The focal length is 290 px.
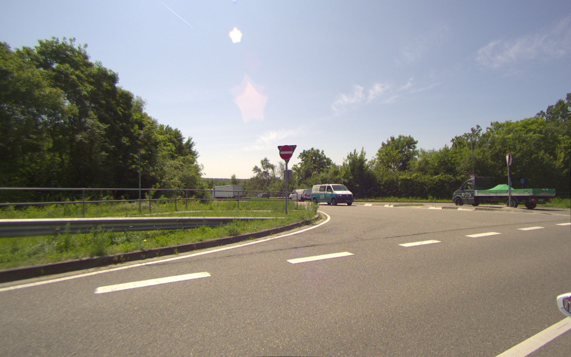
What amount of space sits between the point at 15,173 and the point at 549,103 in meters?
65.7

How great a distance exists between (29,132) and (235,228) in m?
19.3

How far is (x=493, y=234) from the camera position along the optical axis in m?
8.22

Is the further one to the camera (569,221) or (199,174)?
(199,174)

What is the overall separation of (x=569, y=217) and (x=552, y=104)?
144ft

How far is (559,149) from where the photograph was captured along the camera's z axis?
3773 centimetres

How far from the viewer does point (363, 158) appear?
144 feet

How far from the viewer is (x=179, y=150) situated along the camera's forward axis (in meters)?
42.3

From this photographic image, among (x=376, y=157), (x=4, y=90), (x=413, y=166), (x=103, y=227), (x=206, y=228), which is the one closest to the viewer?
(x=103, y=227)

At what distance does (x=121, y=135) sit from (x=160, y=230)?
19.9m

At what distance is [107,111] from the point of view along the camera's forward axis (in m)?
23.3

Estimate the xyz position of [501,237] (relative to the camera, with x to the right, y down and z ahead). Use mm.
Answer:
(5680, 1454, 7788)

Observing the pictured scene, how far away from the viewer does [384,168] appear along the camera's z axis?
42923 millimetres

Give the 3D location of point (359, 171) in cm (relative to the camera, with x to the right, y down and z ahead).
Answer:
(1104, -140, 4519)

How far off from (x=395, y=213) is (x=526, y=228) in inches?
200

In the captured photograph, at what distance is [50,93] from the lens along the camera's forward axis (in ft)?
61.6

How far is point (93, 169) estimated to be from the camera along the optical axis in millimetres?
20301

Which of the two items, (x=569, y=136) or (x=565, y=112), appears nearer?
(x=569, y=136)

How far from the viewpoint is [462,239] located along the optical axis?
7469 mm

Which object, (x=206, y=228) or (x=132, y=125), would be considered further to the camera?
(x=132, y=125)

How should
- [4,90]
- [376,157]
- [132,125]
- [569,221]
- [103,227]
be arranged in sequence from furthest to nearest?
1. [376,157]
2. [132,125]
3. [4,90]
4. [569,221]
5. [103,227]

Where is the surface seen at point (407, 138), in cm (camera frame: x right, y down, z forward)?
(1970, -662, 4794)

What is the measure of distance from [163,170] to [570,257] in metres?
25.7
